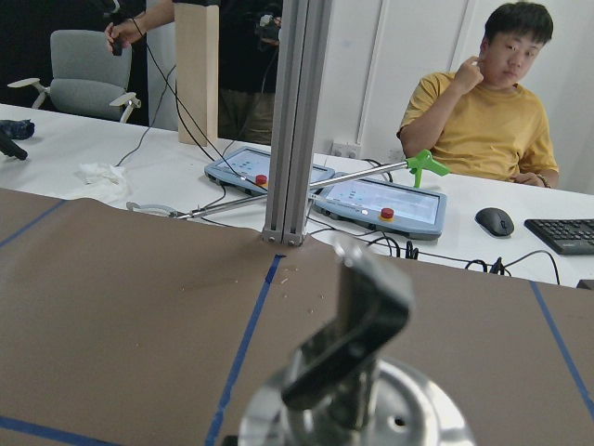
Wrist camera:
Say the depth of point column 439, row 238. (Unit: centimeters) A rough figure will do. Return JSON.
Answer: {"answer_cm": 98}
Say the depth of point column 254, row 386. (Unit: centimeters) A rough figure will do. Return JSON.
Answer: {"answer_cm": 46}
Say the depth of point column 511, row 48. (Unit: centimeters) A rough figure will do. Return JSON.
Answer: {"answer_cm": 131}
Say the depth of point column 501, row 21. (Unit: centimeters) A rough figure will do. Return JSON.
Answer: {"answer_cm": 130}
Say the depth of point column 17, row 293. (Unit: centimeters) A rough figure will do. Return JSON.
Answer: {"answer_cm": 55}
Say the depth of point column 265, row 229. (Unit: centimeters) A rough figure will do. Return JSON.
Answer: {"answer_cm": 69}
